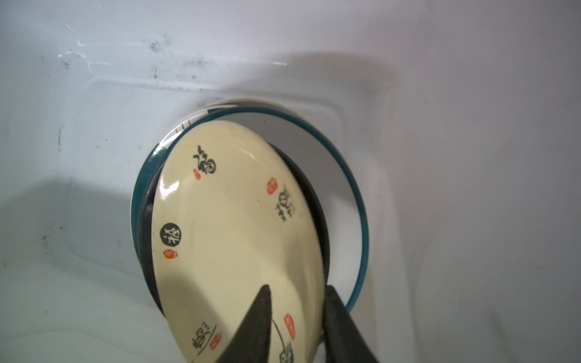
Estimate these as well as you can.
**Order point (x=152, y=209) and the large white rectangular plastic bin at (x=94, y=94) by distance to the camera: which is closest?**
point (x=152, y=209)

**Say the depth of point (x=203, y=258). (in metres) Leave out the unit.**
0.134

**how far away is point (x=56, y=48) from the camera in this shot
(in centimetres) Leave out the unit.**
24.6

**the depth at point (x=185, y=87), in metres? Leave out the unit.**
0.202

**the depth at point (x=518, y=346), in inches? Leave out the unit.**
6.4

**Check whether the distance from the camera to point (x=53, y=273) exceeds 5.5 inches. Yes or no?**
Yes

